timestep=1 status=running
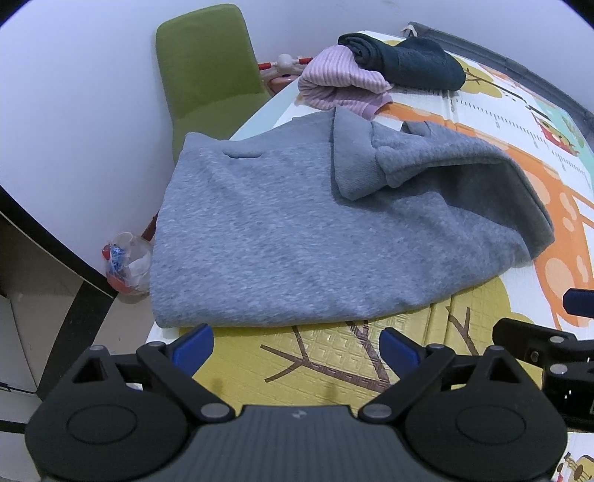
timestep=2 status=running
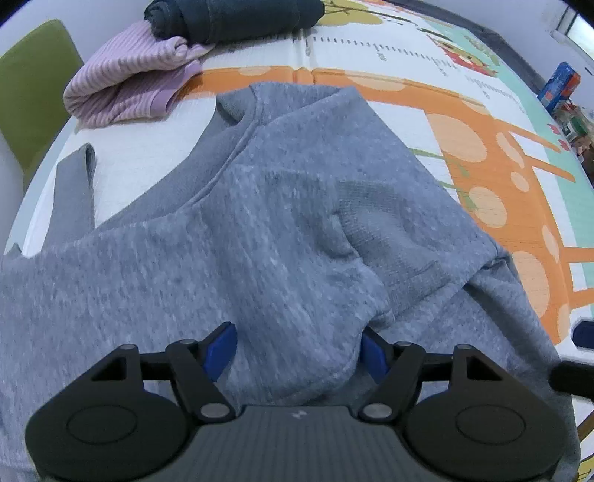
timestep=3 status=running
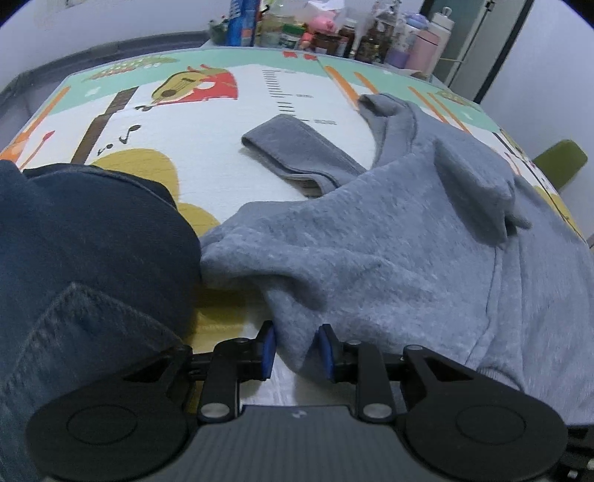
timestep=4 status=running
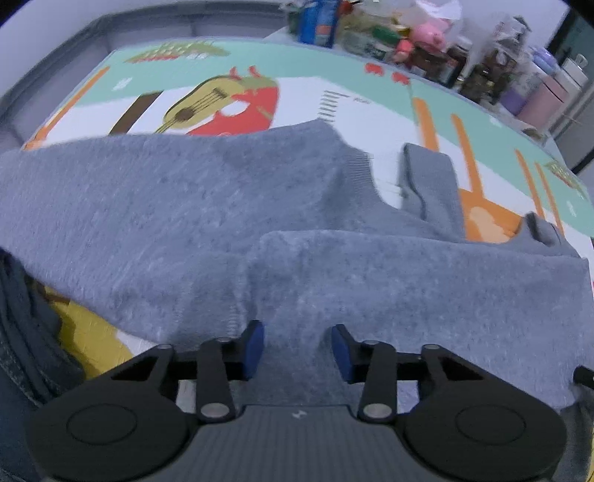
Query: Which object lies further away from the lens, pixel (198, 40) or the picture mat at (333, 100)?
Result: pixel (198, 40)
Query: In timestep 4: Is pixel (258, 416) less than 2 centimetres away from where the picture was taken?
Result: no
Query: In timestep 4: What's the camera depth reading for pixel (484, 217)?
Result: 27.0 centimetres
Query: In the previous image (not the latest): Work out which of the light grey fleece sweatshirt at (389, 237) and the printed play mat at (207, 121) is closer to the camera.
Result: the light grey fleece sweatshirt
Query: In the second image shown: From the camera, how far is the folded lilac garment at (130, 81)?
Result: 21.5 centimetres
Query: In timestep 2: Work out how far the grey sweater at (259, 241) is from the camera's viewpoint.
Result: 14.2 centimetres
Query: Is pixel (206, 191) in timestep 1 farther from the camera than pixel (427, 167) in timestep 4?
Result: yes
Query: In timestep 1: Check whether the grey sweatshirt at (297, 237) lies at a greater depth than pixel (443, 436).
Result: yes
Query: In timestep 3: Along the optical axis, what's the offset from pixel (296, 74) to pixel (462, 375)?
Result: -34.5 centimetres
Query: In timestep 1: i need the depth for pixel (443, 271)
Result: 24.4 centimetres
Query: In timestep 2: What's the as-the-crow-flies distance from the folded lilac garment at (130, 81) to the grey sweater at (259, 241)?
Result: 25.8 centimetres
